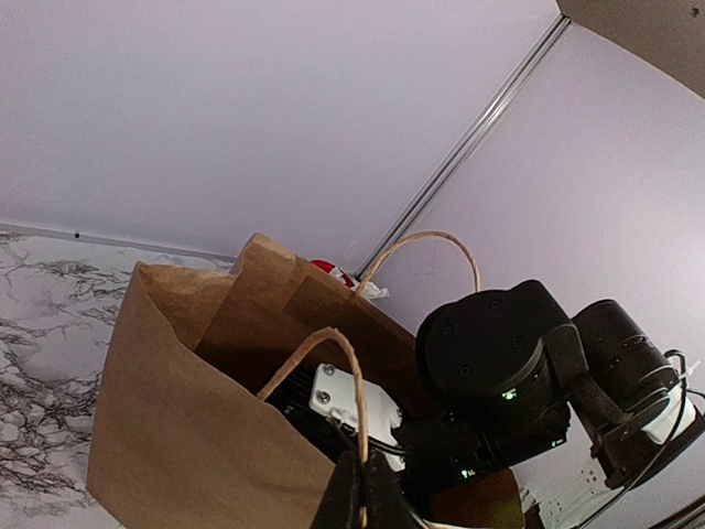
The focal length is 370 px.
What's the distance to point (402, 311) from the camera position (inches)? ~39.6 inches.
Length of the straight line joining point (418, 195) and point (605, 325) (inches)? ~32.1 inches.
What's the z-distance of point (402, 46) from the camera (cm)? ~62.8 centimetres.
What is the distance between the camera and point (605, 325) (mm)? ~201 millimetres.
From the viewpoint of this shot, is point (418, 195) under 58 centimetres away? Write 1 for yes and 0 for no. 0
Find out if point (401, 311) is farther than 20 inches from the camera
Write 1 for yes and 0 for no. 1
